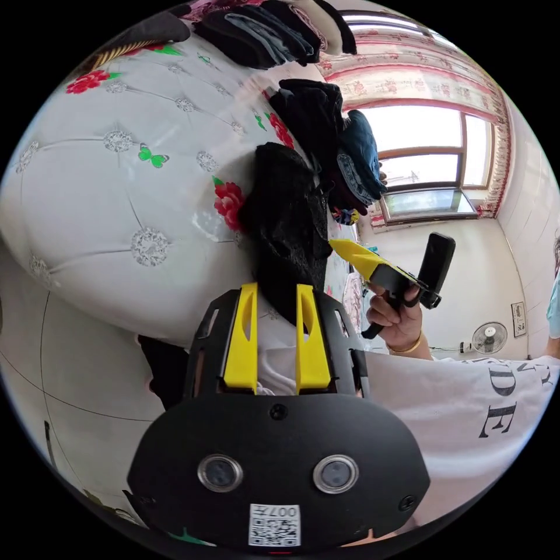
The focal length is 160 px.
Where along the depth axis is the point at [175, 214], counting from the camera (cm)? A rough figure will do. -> Roughly 14 centimetres from the viewpoint.
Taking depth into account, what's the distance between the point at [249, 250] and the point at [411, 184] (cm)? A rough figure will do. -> It's about 274 centimetres.
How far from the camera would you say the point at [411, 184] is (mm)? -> That's 1631 millimetres.
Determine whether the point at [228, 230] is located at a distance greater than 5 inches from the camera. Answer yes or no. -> yes
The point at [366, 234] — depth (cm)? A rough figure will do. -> 226 centimetres from the camera.
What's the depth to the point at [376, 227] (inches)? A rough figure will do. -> About 85 inches.
